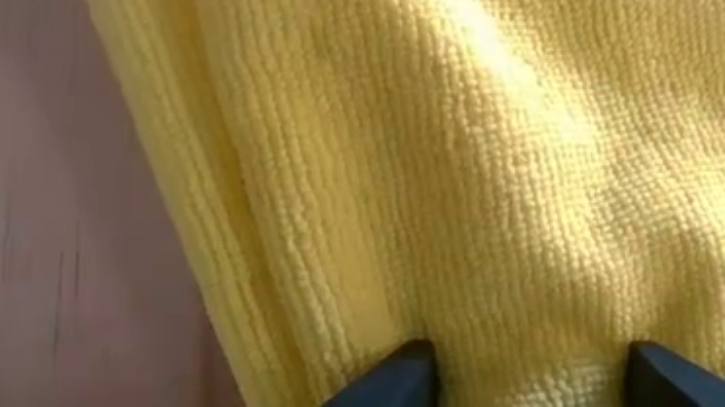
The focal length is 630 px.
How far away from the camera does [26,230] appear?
10.3 cm

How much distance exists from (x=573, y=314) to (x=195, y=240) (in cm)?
6.1

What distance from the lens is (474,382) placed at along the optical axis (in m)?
0.101

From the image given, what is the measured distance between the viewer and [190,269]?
10.2 centimetres

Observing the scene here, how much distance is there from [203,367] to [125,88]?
0.150 ft

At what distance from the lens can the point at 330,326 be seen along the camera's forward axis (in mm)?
100

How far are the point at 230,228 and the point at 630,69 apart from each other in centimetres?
7.9

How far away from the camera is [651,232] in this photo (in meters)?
0.106

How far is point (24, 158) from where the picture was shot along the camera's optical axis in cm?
10.5

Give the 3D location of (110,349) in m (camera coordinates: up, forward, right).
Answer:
(-0.022, 0.099, -0.036)

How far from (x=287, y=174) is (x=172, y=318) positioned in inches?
1.10

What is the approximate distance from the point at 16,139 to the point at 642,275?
0.334ft

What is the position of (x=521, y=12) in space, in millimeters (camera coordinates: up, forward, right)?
(36, 119, 30)

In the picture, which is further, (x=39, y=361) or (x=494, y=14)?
(x=494, y=14)

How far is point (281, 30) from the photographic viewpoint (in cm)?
11.0

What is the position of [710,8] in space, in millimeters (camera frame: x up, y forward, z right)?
(40, 121, 70)

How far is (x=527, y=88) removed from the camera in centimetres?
11.1

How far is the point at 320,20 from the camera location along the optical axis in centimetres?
11.0

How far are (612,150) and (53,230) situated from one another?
9.3 centimetres
